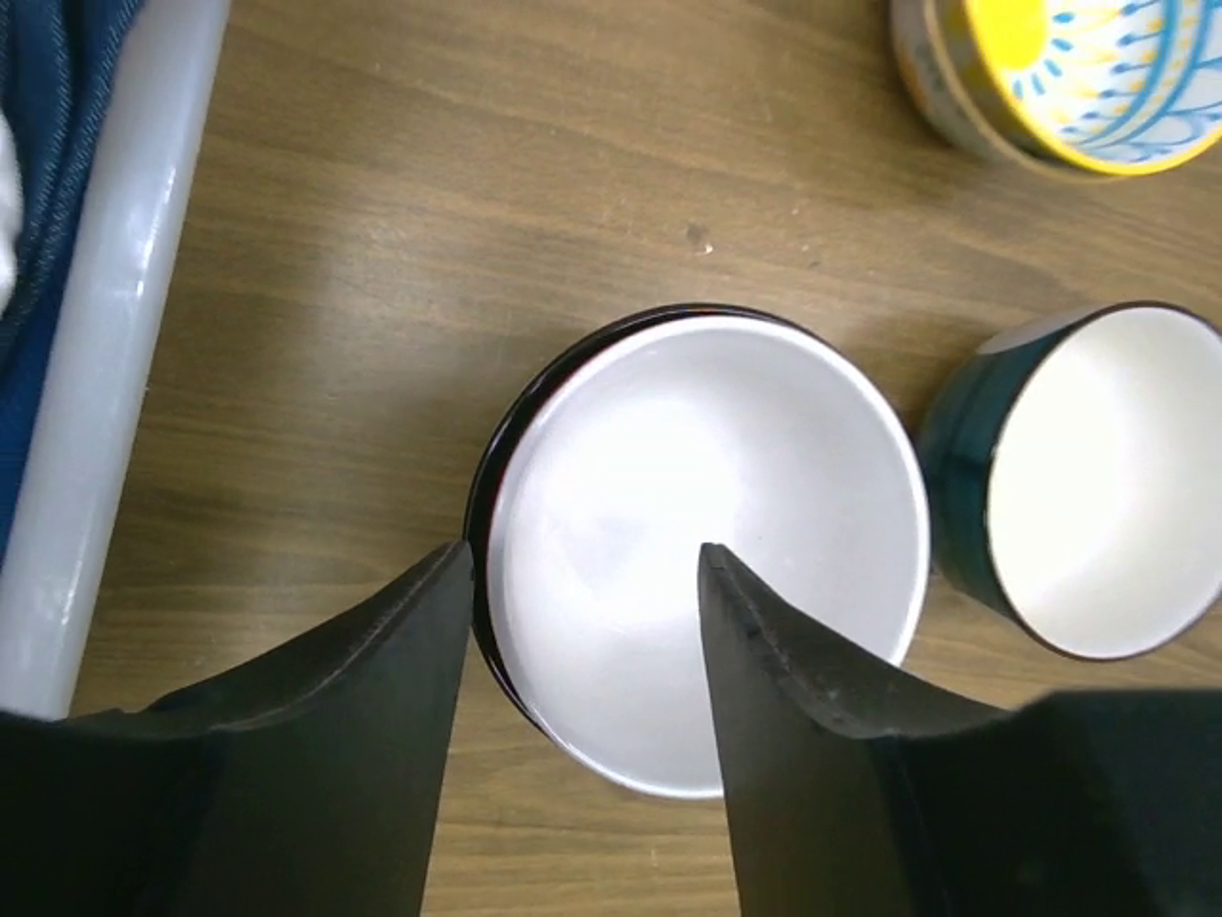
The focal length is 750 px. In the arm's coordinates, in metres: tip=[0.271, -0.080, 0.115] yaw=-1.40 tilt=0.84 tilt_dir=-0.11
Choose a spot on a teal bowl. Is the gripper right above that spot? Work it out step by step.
Teal bowl: at (1072, 447)
Going straight down, the gripper lands at: (525, 515)
Error right in the image ≈ 0.202 m
Error up in the image ≈ 0.015 m
Image right, in the arm's axes = (cos(yaw), sin(yaw)) = (cos(-1.40), sin(-1.40)) = (0.170, -0.985)
Image up, in the arm's axes = (-sin(yaw), cos(yaw)) = (0.985, 0.170)
Move = error right · image right + error up · image up = 0.202 · (0.170, -0.985) + 0.015 · (0.985, 0.170) = (0.049, -0.196) m
New position = tip + move = (0.271, -0.080) + (0.049, -0.196) = (0.320, -0.276) m
Distance to move = √(0.049² + (-0.196)²) = 0.202 m
Lined up (within 0.02 m)? 0.202 ≥ 0.02, so no
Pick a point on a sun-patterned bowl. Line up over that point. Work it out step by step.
Sun-patterned bowl: at (1104, 86)
Going straight down, the gripper lands at: (525, 515)
Error right in the image ≈ 0.199 m
Error up in the image ≈ 0.138 m
Image right, in the arm's axes = (cos(yaw), sin(yaw)) = (cos(-1.40), sin(-1.40)) = (0.170, -0.985)
Image up, in the arm's axes = (-sin(yaw), cos(yaw)) = (0.985, 0.170)
Move = error right · image right + error up · image up = 0.199 · (0.170, -0.985) + 0.138 · (0.985, 0.170) = (0.170, -0.173) m
New position = tip + move = (0.271, -0.080) + (0.170, -0.173) = (0.441, -0.253) m
Distance to move = √(0.170² + (-0.173)²) = 0.243 m
Lined up before the move (within 0.02 m)? 0.243 ≥ 0.02, so no
